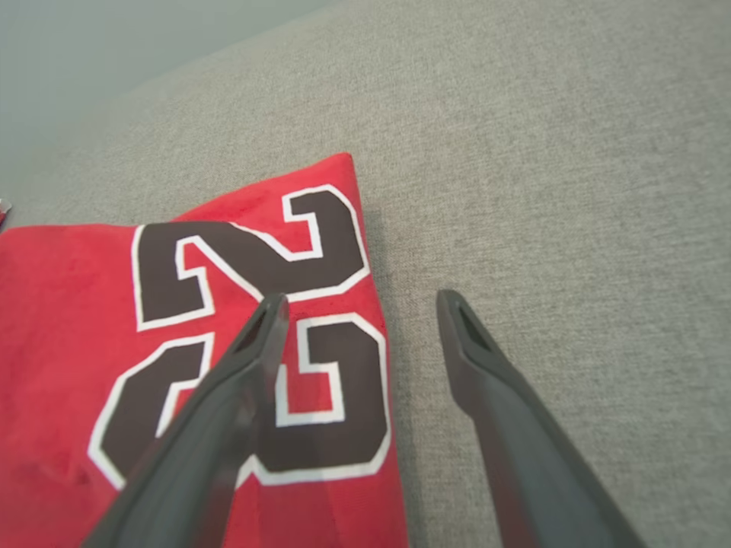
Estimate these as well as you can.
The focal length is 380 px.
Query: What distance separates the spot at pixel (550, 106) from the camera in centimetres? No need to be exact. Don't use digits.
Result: Seventeen centimetres.
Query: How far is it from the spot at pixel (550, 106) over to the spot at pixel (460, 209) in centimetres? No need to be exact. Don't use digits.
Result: Six centimetres.
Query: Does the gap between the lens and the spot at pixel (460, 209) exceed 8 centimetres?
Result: Yes.
